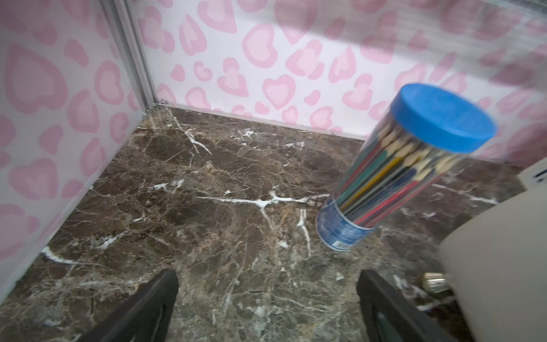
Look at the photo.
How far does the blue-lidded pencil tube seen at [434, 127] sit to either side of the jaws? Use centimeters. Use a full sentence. The TCP must translate sideways to align with the blue-lidded pencil tube seen at [434, 127], by 12 centimeters right.
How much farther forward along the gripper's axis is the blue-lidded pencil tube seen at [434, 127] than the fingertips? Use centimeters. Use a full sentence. Looking down the gripper's axis, the fingertips are behind the blue-lidded pencil tube seen at [434, 127] by 7 centimeters.
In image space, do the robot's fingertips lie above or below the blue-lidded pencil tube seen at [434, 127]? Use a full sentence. The robot's fingertips appear below the blue-lidded pencil tube seen at [434, 127] in the picture.
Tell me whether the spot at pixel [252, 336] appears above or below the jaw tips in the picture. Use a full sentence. In the picture, the spot at pixel [252, 336] is below the jaw tips.
